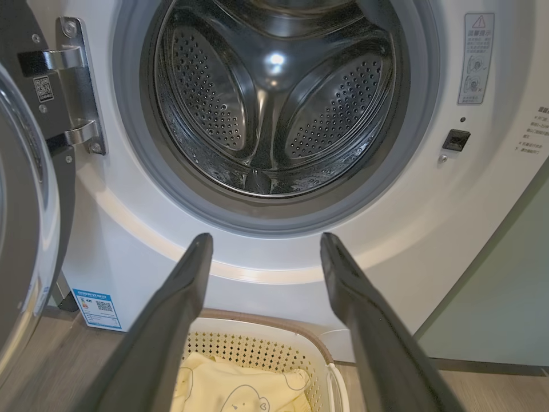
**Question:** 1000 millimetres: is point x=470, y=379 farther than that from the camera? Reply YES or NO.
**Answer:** NO

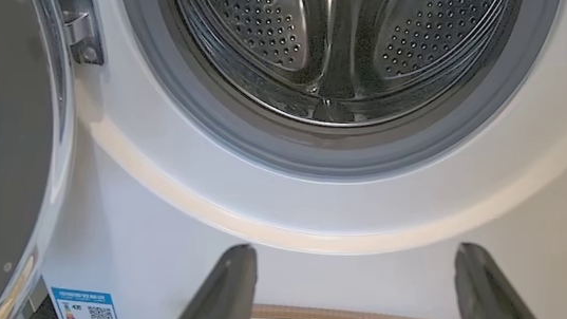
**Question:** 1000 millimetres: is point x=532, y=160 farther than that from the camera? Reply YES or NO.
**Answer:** NO

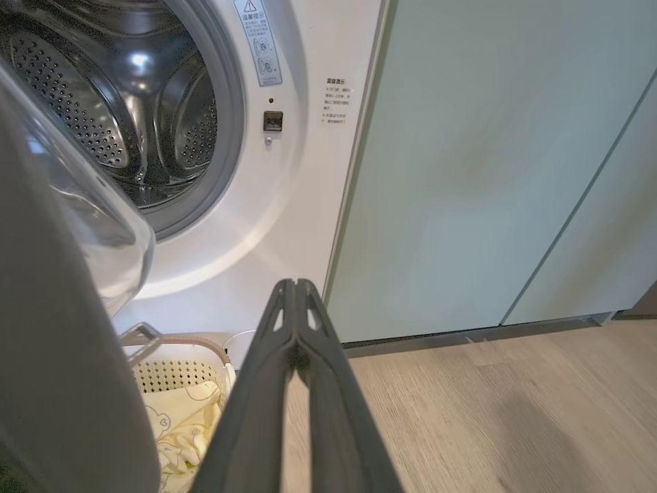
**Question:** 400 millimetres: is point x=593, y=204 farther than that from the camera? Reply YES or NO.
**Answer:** YES

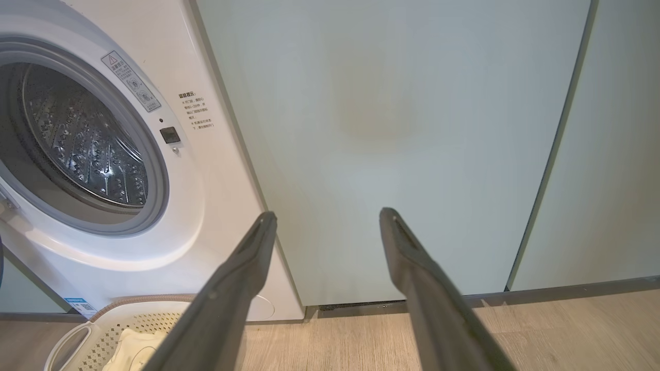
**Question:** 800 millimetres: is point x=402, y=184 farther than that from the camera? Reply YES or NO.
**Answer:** NO

